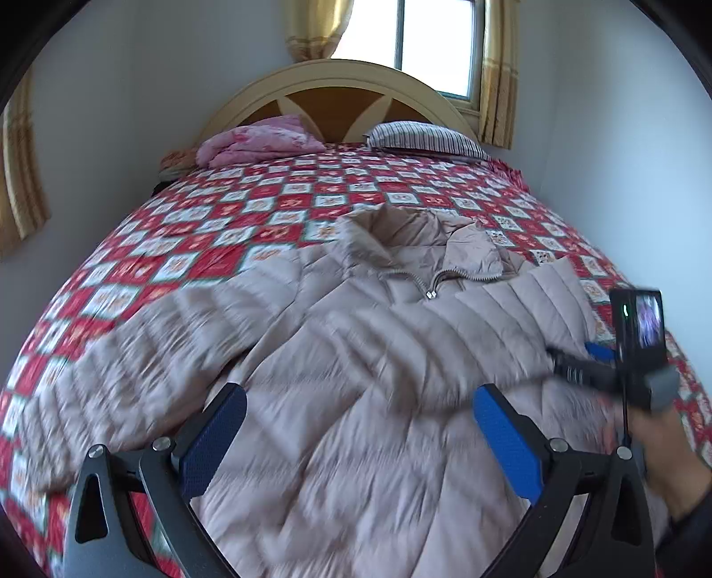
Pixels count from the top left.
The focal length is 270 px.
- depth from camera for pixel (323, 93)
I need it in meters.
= 1.068
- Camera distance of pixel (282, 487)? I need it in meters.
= 0.151
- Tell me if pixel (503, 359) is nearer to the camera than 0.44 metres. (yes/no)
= yes
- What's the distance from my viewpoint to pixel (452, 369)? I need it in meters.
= 0.221
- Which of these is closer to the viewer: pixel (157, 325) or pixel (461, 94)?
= pixel (157, 325)
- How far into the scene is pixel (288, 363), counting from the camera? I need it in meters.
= 0.219
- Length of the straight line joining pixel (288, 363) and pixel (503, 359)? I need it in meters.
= 0.191
